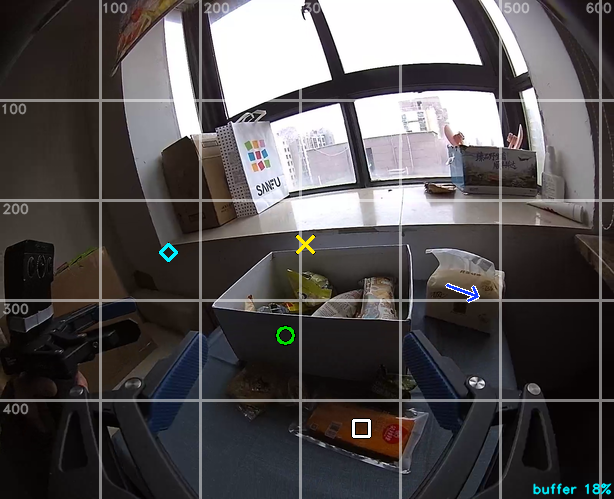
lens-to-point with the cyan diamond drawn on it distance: 877mm.
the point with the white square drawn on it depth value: 223mm.
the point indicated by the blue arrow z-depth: 289mm.
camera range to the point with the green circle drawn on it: 308mm.
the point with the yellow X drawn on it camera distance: 584mm.
